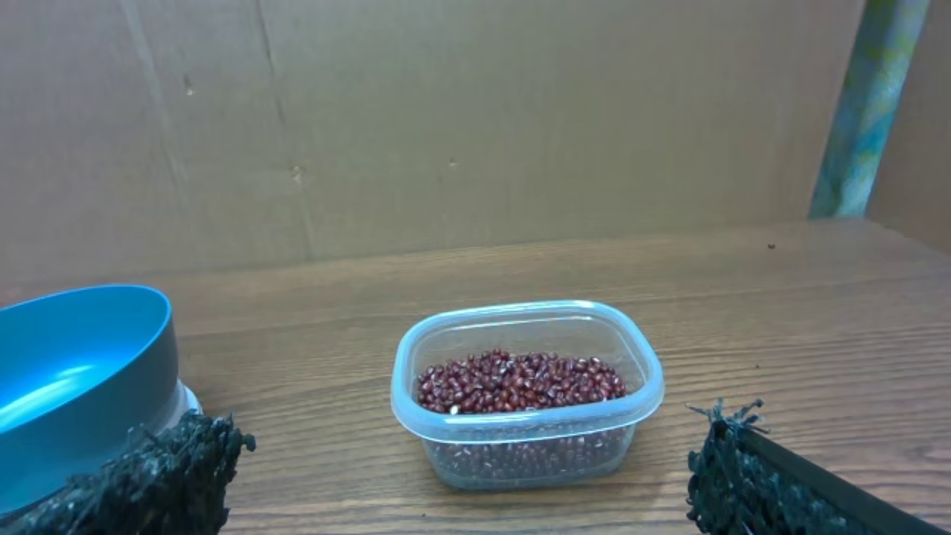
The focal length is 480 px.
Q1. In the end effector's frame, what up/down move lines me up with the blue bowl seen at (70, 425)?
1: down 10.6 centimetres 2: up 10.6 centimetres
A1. 1

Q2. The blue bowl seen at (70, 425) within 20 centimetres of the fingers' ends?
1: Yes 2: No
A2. 2

